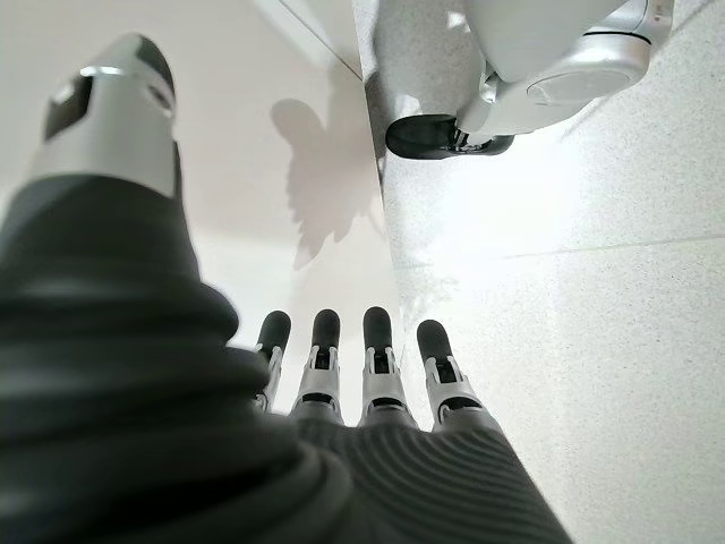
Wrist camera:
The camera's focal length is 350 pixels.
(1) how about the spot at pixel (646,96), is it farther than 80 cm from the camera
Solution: No
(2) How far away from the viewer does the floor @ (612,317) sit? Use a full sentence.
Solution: The range from the camera to the floor @ (612,317) is 56.7 cm.
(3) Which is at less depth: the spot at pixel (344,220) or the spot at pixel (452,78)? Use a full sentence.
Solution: Checking the spot at pixel (344,220) against the spot at pixel (452,78), the one with less depth is the spot at pixel (344,220).
